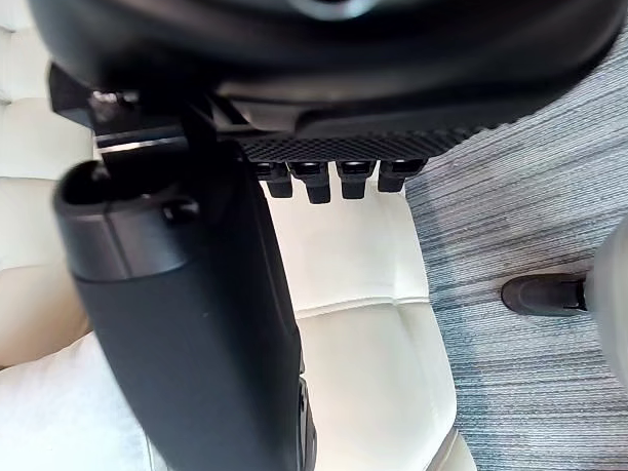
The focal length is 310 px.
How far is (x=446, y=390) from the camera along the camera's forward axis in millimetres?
459

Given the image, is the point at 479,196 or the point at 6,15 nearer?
the point at 479,196

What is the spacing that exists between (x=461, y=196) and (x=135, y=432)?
2.087 feet

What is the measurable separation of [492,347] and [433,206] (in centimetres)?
28.4

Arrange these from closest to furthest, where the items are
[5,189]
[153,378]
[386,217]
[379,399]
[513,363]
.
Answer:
[153,378], [379,399], [386,217], [513,363], [5,189]

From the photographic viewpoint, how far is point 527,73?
46mm

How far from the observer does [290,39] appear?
0.136ft

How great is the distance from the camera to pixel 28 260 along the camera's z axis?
23.75 inches

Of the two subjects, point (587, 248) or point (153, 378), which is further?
point (587, 248)

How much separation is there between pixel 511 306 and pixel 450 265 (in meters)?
0.122

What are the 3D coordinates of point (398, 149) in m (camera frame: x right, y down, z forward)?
(0.021, -0.022, 0.077)

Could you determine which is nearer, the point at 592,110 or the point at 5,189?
the point at 592,110

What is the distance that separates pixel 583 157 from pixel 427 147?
0.598 m

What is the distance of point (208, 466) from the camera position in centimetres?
6.7

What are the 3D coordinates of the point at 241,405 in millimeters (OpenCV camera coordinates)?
(-14, 33, 60)

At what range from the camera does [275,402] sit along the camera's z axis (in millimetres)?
66

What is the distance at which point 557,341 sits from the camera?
49.1 centimetres

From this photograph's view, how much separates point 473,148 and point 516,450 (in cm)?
54.5

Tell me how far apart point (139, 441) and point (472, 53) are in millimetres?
484

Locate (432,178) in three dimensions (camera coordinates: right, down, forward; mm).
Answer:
(247, -119, 639)

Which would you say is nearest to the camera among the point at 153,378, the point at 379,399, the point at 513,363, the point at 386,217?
the point at 153,378

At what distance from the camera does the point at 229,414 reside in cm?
6.0

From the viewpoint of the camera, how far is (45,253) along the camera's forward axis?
618 millimetres
